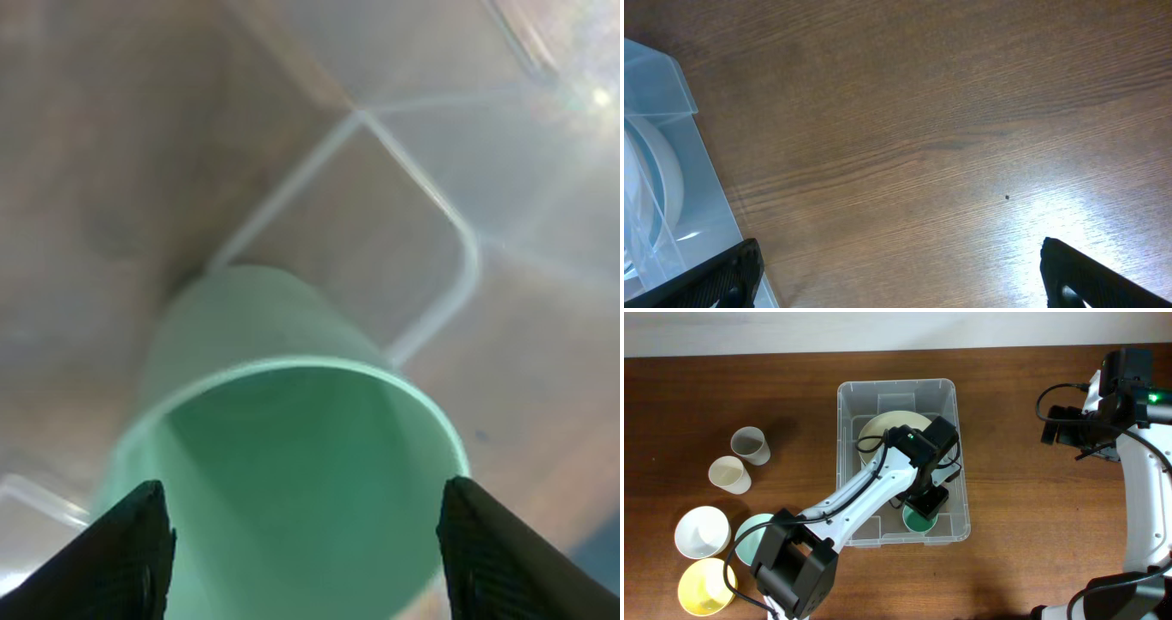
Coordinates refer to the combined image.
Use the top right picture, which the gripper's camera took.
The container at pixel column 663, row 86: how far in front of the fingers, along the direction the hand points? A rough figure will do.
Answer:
about 0.24 m
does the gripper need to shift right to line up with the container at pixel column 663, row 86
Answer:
no
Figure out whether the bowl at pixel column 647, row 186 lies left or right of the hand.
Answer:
left
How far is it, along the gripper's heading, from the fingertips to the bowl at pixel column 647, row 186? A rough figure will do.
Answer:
about 0.13 m
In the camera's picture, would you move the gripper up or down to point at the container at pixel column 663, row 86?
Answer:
up
